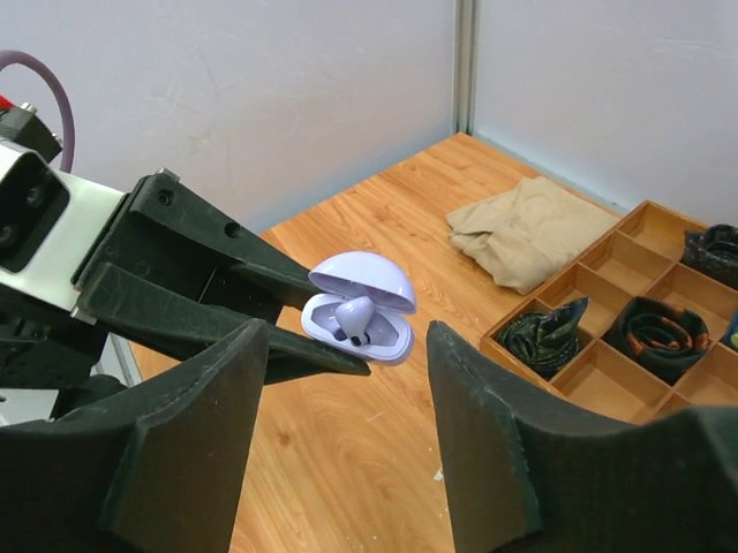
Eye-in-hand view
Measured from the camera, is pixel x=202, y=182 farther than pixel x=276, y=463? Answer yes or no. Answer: Yes
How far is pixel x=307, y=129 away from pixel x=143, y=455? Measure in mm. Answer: 724 mm or so.
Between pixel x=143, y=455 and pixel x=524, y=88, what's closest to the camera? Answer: Pixel x=143, y=455 is nearer the lens.
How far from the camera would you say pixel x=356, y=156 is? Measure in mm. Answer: Maybe 827 mm.
